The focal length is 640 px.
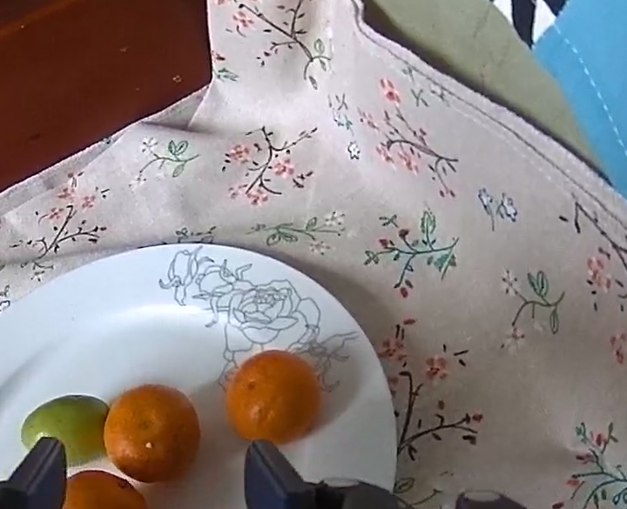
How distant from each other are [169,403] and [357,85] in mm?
153

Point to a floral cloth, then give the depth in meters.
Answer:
(466, 274), 0.257 meters

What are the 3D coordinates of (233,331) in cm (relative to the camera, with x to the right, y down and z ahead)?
(-3.2, 3.2, 26.3)

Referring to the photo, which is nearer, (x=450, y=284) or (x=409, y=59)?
(x=409, y=59)

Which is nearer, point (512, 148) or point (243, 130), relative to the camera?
point (512, 148)

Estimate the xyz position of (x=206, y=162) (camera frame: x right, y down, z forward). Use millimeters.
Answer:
(-55, -49, 337)

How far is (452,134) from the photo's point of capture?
0.223m

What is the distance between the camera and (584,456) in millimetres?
198

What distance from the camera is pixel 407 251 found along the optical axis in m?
0.275

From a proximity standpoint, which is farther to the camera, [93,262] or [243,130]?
[243,130]

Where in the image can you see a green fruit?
(65, 426)

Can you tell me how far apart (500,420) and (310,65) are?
0.643 ft

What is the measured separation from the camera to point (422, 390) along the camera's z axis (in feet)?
0.774

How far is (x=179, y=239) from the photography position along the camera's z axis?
317 mm

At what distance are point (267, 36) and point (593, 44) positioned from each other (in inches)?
7.47

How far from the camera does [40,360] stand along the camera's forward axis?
0.268 meters

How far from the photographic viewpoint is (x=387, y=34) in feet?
0.859

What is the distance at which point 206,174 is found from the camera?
1.098 feet

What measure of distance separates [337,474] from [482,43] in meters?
0.147
